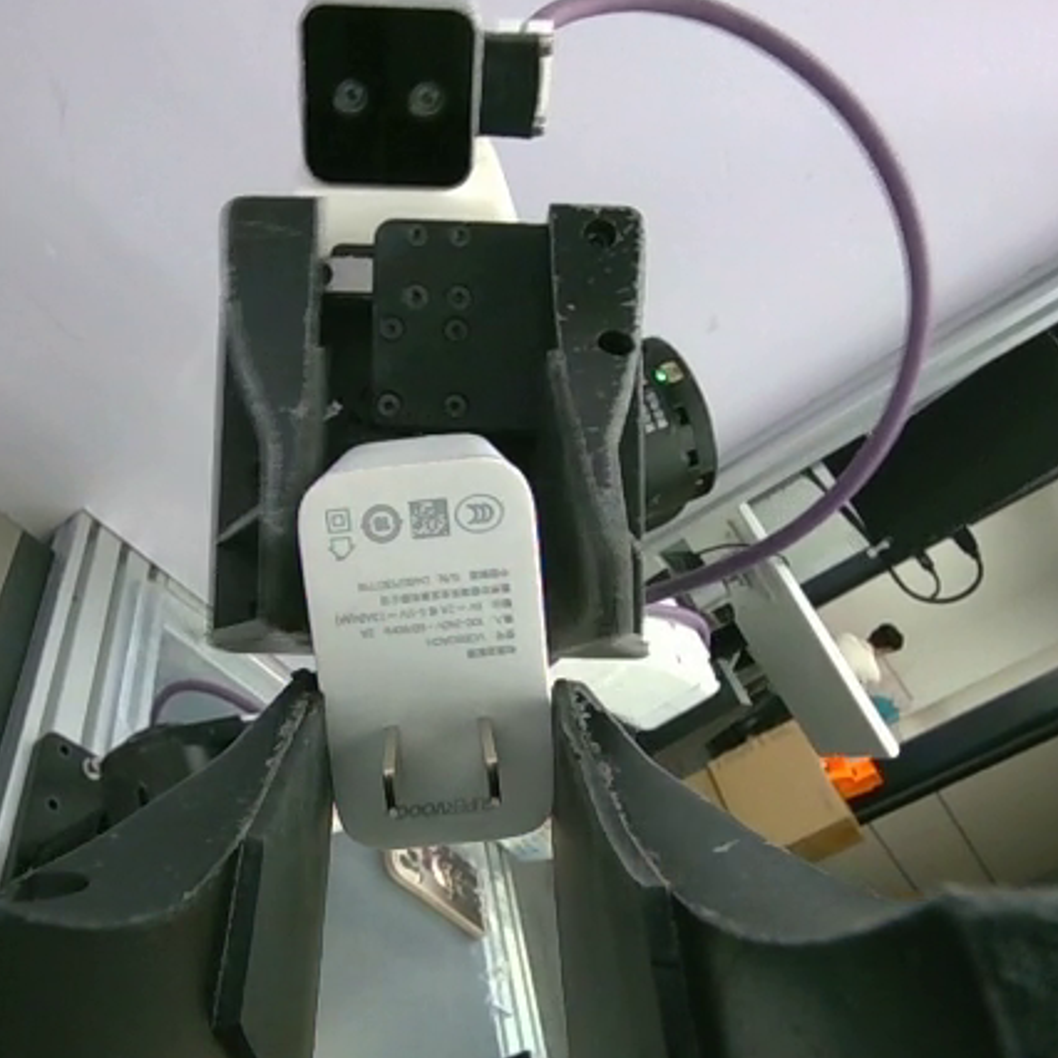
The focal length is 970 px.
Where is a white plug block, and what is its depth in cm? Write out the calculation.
Location: (418, 530)
Opposite edges: (317, 654), (542, 628)
Span in the image = √((542 - 317)² + (654 - 628)²) = 226 px
Actual span ≈ 3.1 cm
Depth = focal length × actual span / span in the image = 970 × 3.1 / 226 = 13.3 cm
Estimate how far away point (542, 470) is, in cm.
20.9
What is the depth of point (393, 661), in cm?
13.2
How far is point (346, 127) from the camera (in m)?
0.233
